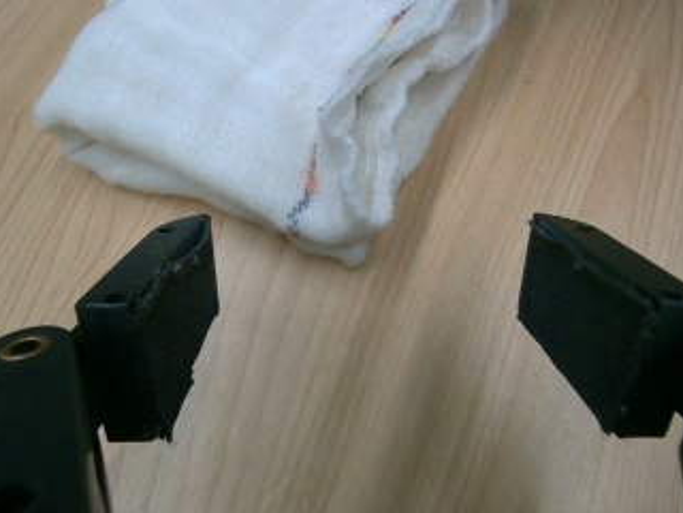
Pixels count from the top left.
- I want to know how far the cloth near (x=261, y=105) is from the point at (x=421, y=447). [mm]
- 115 millimeters
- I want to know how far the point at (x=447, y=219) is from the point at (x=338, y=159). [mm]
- 43 millimeters
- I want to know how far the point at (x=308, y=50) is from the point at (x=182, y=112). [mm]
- 47 millimeters
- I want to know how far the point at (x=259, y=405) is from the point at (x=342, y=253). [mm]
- 53 millimeters
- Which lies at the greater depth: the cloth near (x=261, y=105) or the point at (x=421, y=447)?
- The cloth near (x=261, y=105)
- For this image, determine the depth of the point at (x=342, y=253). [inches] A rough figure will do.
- 6 inches
